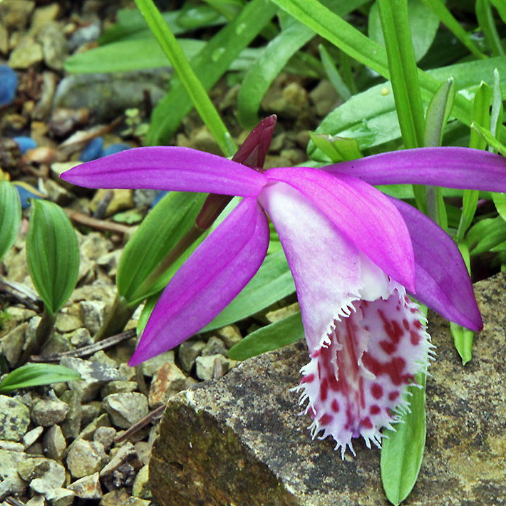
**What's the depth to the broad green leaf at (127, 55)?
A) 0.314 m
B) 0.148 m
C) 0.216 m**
A)

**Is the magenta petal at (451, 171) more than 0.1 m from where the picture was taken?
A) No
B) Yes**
B)

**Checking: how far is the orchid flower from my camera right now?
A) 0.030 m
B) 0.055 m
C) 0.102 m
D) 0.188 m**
D)

